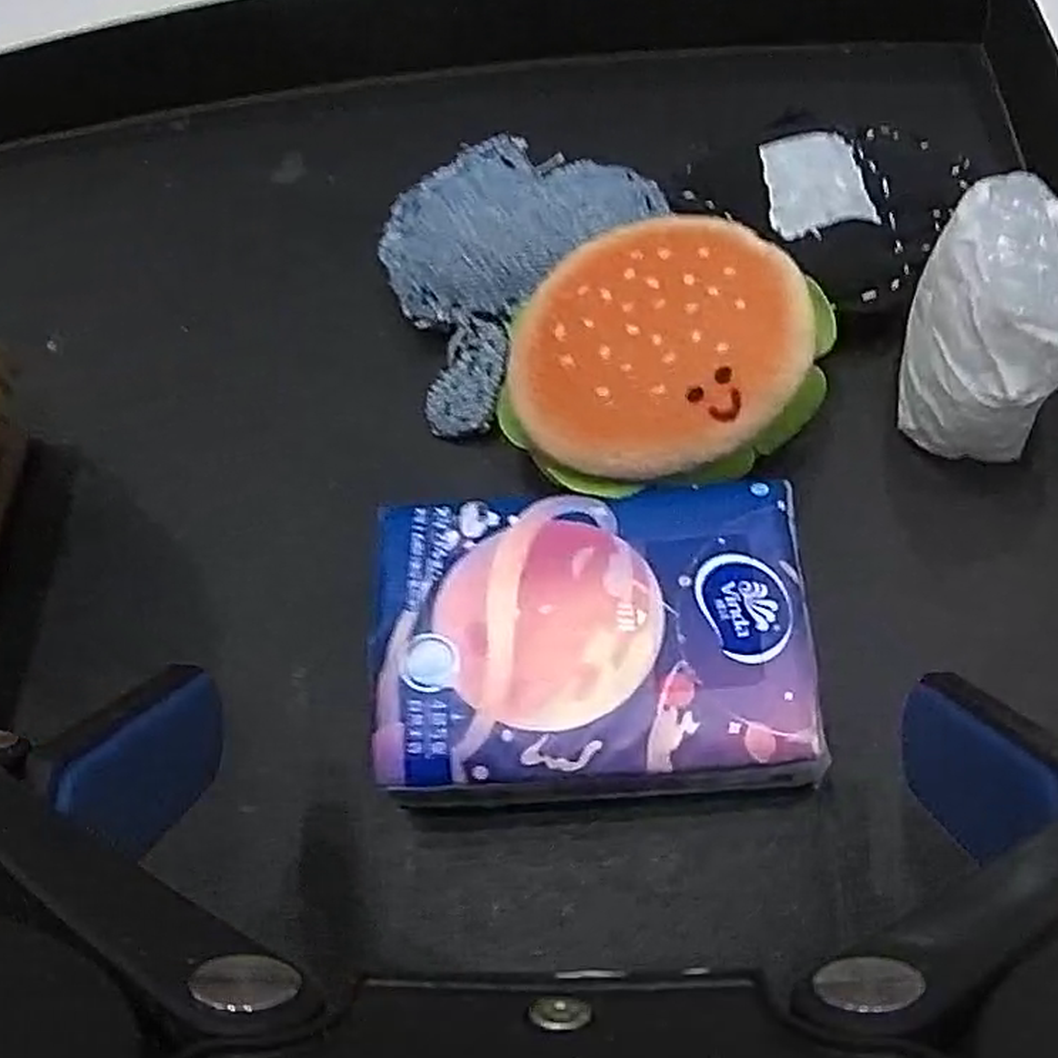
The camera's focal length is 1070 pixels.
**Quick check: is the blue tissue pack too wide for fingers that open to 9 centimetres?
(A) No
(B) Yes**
A

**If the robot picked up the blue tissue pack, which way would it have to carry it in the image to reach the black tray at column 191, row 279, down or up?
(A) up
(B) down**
A

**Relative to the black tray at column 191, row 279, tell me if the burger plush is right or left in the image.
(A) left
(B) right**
B

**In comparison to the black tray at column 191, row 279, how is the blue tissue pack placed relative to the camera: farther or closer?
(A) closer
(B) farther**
A

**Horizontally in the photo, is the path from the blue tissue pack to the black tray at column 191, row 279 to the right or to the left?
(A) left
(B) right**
A

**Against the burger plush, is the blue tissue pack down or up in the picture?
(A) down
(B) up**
A

